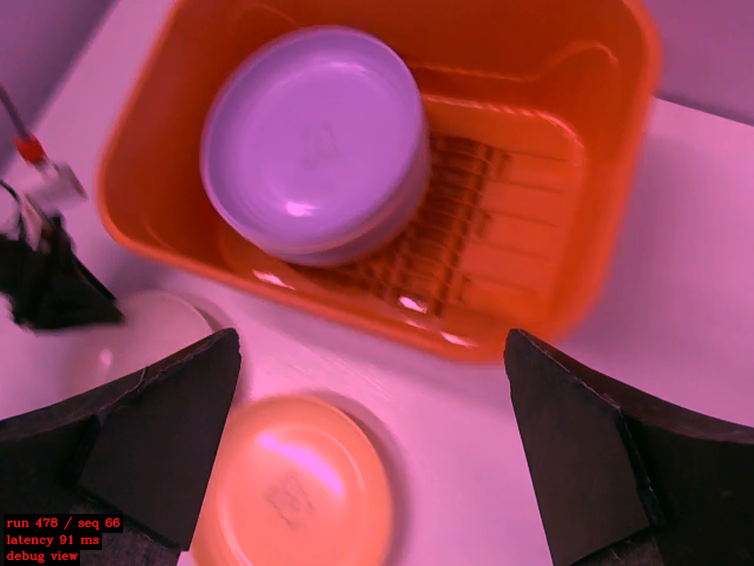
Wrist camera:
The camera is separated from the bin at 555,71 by 37 cm.
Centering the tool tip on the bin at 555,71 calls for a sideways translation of 14 cm right.
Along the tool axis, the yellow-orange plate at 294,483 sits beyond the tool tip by 5 cm.
